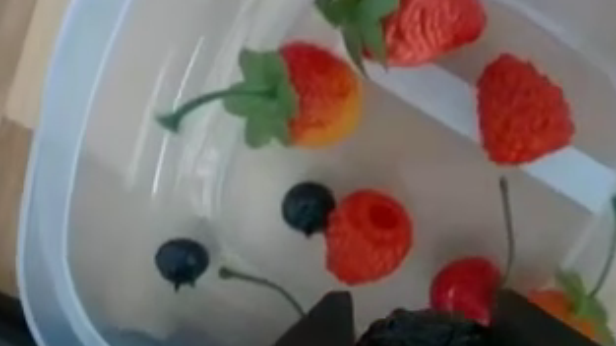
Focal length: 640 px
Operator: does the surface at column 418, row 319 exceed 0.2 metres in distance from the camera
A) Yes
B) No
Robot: B)
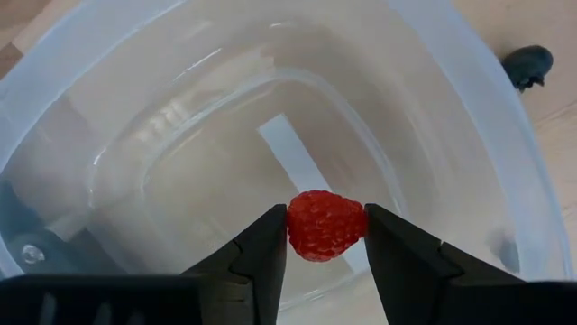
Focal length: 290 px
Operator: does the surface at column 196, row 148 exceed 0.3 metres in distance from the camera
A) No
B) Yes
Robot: A)
